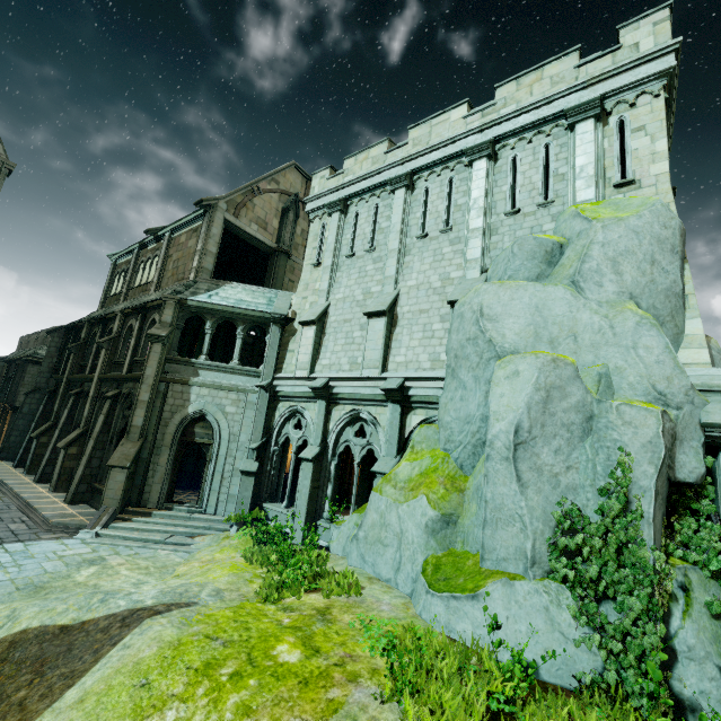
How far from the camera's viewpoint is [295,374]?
48.1 feet

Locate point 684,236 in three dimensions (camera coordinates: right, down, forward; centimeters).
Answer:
(748, -287, 832)

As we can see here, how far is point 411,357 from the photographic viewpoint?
472 inches

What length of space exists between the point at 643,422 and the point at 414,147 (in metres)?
13.1

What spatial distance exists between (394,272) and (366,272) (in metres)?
1.56

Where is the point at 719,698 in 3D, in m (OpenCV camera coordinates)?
(5.40, 5.09, 5.44)

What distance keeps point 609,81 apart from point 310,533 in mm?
16275

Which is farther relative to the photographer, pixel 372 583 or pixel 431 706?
pixel 372 583

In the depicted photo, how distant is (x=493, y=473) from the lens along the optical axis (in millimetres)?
6884

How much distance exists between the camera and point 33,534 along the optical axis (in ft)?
38.9

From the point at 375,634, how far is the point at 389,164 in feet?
51.0

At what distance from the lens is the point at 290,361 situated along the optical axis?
15576 mm

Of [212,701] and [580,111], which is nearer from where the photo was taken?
[212,701]

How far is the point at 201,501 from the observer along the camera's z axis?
47.6 ft

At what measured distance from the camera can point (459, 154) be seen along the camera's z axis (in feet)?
43.2

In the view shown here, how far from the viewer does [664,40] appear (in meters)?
9.88

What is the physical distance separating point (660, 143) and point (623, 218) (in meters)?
3.05

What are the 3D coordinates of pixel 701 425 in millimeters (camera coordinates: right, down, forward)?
(6338, 1211, 6707)

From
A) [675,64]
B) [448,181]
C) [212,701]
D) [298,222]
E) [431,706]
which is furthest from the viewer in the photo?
[298,222]

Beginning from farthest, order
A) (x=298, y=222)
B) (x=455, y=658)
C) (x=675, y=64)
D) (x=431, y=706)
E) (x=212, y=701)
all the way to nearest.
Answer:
(x=298, y=222)
(x=675, y=64)
(x=455, y=658)
(x=212, y=701)
(x=431, y=706)

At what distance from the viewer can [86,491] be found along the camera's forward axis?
15150 millimetres

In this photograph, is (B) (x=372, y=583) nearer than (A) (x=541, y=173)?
Yes

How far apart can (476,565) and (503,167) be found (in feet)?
39.1
